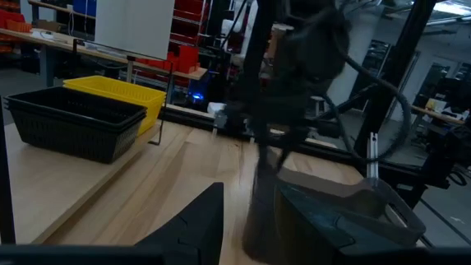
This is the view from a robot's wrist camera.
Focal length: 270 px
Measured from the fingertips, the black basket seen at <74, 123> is three hundred eighteen millimetres away.
